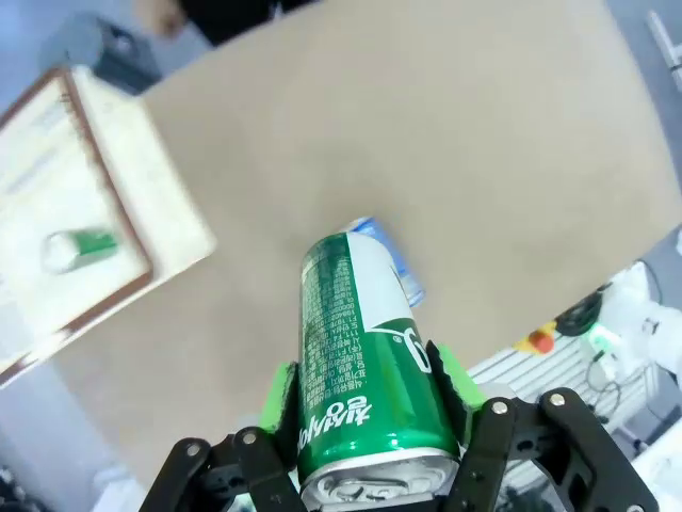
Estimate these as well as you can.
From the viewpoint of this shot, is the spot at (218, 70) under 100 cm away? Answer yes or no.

yes

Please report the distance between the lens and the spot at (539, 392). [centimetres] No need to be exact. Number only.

74

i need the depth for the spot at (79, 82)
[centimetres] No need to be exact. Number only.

29

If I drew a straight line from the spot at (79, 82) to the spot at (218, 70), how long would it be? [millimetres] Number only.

227

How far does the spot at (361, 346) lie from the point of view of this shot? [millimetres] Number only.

124

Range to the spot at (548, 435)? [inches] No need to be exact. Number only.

4

